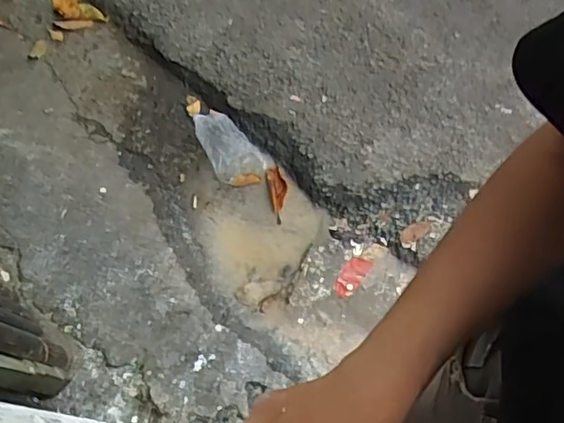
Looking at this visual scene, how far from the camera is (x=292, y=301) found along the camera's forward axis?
1350 mm

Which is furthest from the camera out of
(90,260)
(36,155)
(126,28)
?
(126,28)

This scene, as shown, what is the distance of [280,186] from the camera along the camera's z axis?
147.5cm

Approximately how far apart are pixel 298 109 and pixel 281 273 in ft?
1.489

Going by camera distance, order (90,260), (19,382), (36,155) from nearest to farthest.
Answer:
(19,382) → (90,260) → (36,155)

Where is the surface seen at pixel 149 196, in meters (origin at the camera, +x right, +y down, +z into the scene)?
(-0.351, -0.039, 1.462)

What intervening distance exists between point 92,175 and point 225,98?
16.68 inches

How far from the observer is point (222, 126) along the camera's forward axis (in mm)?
1477

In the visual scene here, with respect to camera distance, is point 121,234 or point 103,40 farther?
point 103,40

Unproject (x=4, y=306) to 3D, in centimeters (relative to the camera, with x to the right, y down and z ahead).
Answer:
(-52.8, 18.2, 103.7)

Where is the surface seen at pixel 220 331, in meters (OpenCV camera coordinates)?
(-0.145, 0.282, 1.310)

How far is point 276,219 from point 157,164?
0.363 m

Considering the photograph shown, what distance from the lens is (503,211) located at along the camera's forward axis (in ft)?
1.051

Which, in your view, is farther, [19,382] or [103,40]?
[103,40]

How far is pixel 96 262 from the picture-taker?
1358mm

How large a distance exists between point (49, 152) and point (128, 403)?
28.53 inches

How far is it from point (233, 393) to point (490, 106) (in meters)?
0.988

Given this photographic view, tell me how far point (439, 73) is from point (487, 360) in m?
1.247

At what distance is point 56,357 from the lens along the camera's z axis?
1.095m

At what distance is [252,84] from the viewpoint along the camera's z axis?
5.139 ft

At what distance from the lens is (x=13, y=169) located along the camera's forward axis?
1463mm

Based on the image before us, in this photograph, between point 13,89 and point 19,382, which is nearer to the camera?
point 19,382

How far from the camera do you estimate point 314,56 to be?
1588 mm
